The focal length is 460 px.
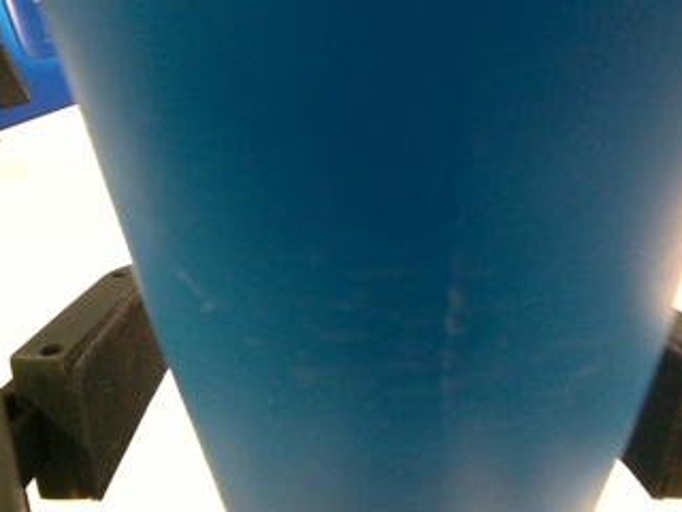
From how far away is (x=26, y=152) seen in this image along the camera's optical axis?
0.353m

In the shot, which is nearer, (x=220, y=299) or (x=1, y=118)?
(x=220, y=299)

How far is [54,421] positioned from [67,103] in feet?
1.532

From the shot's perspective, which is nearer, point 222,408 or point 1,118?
point 222,408

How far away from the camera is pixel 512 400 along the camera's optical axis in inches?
1.34

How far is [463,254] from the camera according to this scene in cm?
2.6

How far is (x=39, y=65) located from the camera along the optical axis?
40.1cm

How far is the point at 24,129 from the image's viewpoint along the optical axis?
0.397 metres

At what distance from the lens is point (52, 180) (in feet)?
1.023

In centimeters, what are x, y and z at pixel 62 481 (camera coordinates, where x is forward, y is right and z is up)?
(6.2, -3.9, -3.2)

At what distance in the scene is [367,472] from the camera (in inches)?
1.45

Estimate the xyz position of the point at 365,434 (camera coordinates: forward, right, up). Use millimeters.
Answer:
(34, 2, -13)

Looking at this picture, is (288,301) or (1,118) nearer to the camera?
(288,301)

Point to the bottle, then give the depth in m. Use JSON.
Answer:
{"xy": [393, 246], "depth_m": 0.026}

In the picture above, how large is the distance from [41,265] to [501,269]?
0.266 m

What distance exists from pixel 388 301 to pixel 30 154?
0.415 m

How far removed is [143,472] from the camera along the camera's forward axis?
146mm

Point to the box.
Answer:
(52,54)
